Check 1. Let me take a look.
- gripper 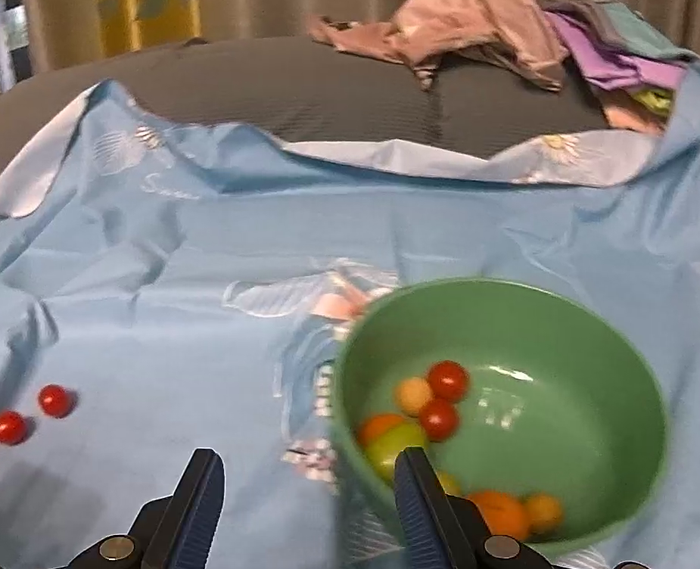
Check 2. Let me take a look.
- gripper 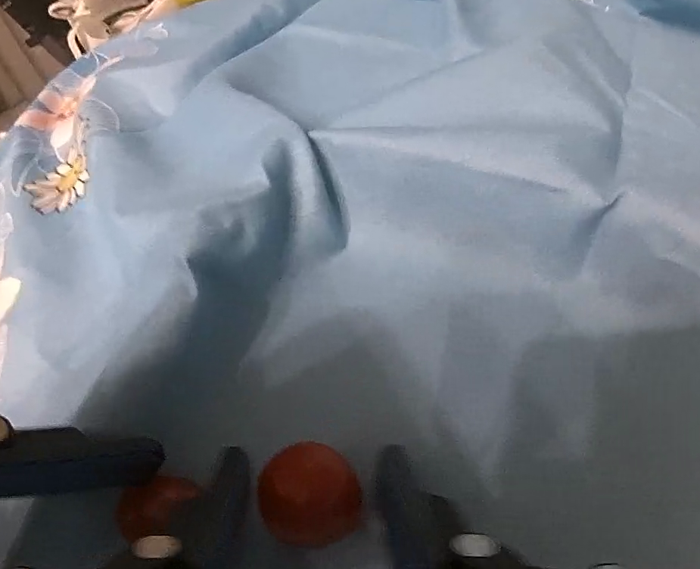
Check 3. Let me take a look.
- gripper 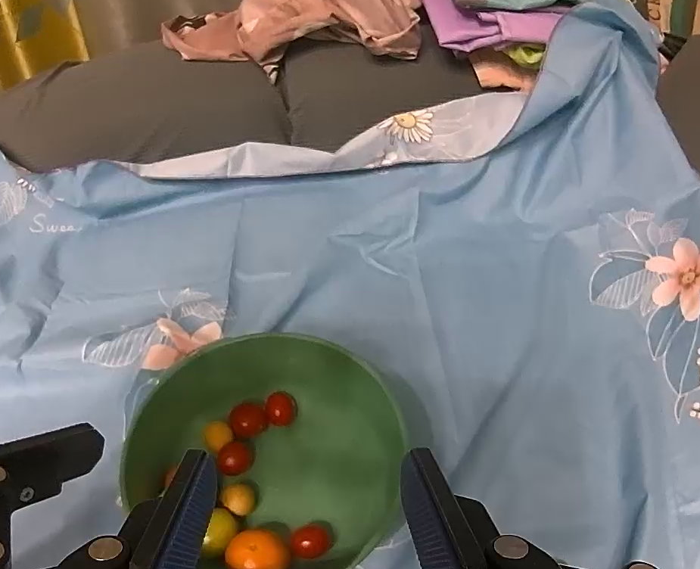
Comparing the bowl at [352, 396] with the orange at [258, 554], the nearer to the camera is the orange.
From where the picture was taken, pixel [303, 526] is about 12 in away.
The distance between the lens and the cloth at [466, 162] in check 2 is 6 in.
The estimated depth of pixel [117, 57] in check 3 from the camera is 25 in.
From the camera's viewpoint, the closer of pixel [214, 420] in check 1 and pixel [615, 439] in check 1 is pixel [615, 439] in check 1.
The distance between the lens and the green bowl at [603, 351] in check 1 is 11 in.
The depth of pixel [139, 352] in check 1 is 14 in.
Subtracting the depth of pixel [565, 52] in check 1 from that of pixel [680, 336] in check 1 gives -6 in.
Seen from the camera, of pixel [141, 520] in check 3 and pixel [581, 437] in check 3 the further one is pixel [581, 437] in check 3.
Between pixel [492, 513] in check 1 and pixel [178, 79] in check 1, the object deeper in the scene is pixel [178, 79] in check 1.
